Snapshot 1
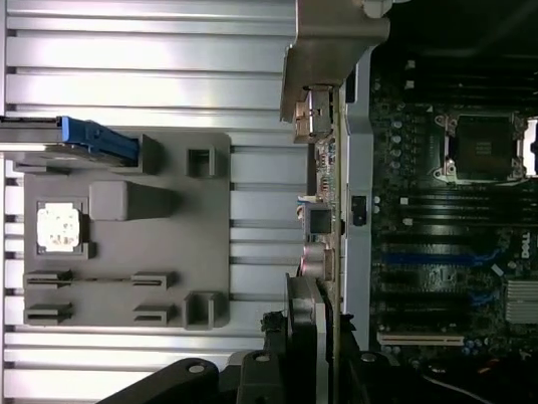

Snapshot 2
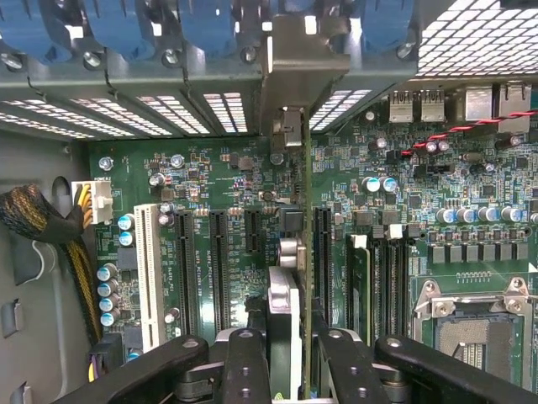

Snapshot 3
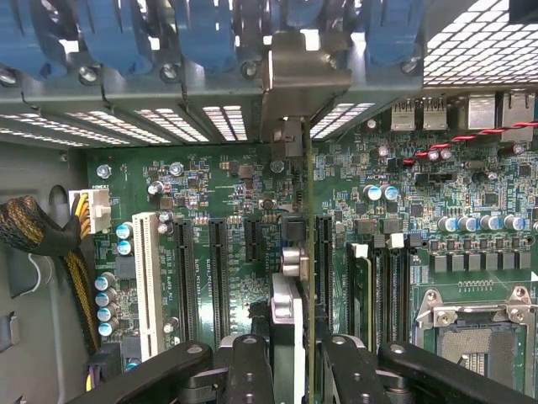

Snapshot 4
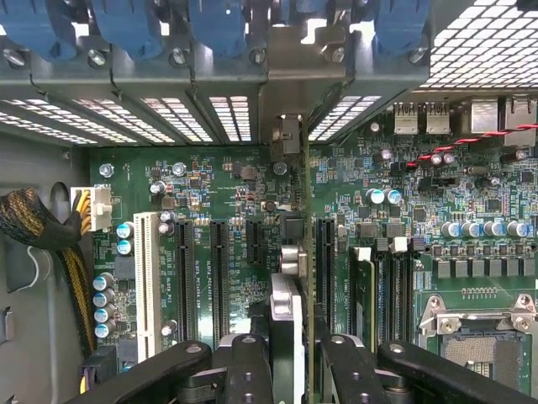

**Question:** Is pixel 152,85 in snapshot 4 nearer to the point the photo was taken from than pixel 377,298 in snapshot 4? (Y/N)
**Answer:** Y.

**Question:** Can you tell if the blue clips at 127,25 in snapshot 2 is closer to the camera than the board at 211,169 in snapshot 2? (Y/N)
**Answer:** Y.

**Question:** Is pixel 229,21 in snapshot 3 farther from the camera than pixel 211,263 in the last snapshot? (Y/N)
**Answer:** N.

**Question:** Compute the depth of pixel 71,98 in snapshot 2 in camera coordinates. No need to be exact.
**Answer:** 99 millimeters.

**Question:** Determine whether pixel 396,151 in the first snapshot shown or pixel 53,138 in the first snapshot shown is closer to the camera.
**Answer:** Pixel 53,138 in the first snapshot shown.

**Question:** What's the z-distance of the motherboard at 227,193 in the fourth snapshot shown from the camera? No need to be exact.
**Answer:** 194 millimeters.

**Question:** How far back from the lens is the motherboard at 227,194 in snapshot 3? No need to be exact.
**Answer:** 194 millimeters.

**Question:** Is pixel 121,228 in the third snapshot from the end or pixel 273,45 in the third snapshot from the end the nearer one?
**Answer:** Pixel 273,45 in the third snapshot from the end.

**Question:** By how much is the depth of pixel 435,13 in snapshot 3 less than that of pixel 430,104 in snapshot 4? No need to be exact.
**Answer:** 92 millimeters.

